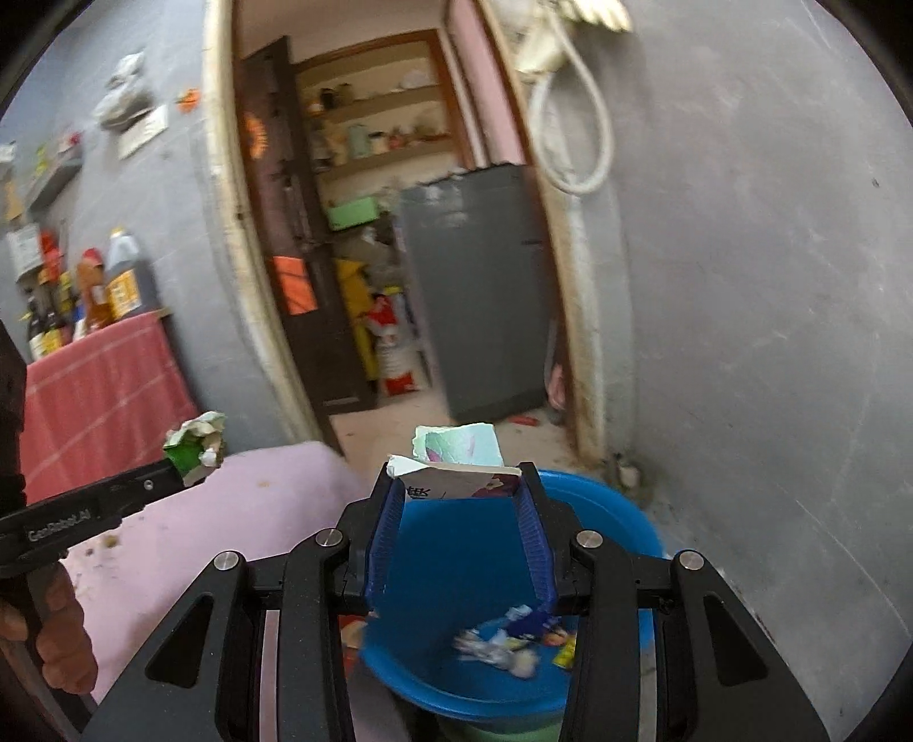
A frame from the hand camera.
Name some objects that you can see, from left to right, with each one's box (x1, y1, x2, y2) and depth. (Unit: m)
- dark wooden door: [236, 38, 376, 417]; 1.320 m
- green plastic box: [328, 196, 379, 231]; 1.618 m
- blue plastic tub: [361, 471, 662, 732]; 0.387 m
- gray refrigerator: [398, 164, 556, 424]; 1.036 m
- crumpled plastic wrapper: [453, 630, 539, 679]; 0.351 m

